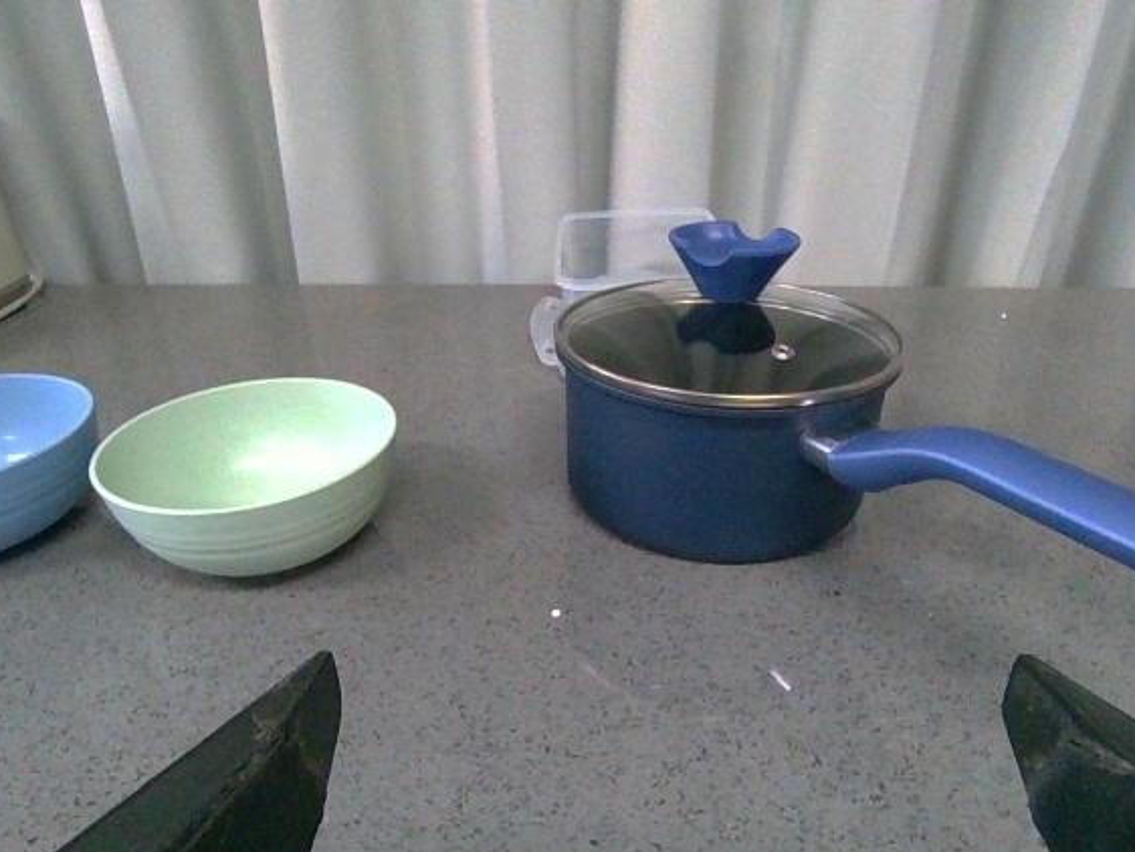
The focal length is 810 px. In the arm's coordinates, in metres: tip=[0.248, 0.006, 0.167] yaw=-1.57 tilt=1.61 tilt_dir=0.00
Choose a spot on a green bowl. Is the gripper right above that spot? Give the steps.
Green bowl: pixel (249, 471)
Going straight down, the gripper lands: below the image
Offset right in the image ≈ -0.197 m
Offset up in the image ≈ 0.313 m
Image right, in the arm's axes = (cos(yaw), sin(yaw)) = (cos(-1.57), sin(-1.57)) = (0.001, -1.000)
Image up, in the arm's axes = (-sin(yaw), cos(yaw)) = (1.000, 0.001)
Move = offset right · image right + offset up · image up = -0.197 · (0.001, -1.000) + 0.313 · (1.000, 0.001) = (0.313, 0.197) m
New position = tip + move = (0.248, 0.006) + (0.313, 0.197) = (0.561, 0.203) m
Length of the move = √(0.313² + 0.197²) = 0.370 m
Lined up (within 0.02 m)? 0.370 ≥ 0.02, so no
